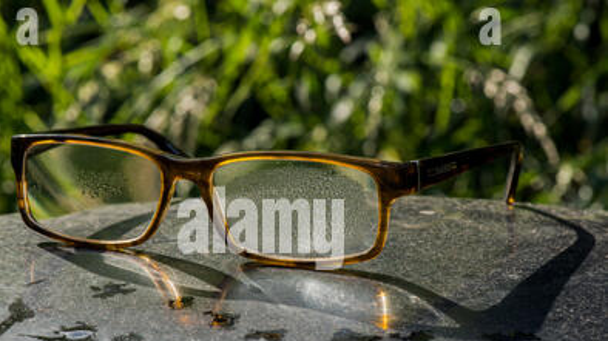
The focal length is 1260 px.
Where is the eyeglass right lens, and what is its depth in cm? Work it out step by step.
Position in the image: (91, 190)
Opposite edges: (25, 178), (158, 202)
Size in the image = √((158 - 25)² + (202 - 178)²) = 135 px
Actual size ≈ 4.6 cm
Distance = focal length · actual size / size in the image = 1260 · 4.6 / 135 = 42.9 cm
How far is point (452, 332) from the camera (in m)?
0.316
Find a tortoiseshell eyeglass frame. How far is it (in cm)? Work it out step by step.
Position in the image: (206, 170)
Opposite edges: (16, 175), (516, 184)
Size in the image = √((516 - 16)² + (184 - 175)²) = 500 px
Actual size ≈ 15.3 cm
Distance = focal length · actual size / size in the image = 1260 · 15.3 / 500 = 38.6 cm
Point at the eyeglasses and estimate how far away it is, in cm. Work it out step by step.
Position in the image: (230, 195)
Opposite edges: (17, 185), (513, 199)
Size in the image = √((513 - 17)² + (199 - 185)²) = 496 px
Actual size ≈ 15.5 cm
Distance = focal length · actual size / size in the image = 1260 · 15.5 / 496 = 39.4 cm
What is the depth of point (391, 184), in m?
0.376
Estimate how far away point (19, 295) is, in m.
0.346
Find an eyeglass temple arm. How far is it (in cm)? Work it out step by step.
Position in the image: (127, 130)
Opposite edges: (53, 130), (187, 155)
Size in the image = √((187 - 53)² + (155 - 130)²) = 136 px
Actual size ≈ 5.0 cm
Distance = focal length · actual size / size in the image = 1260 · 5.0 / 136 = 46.3 cm
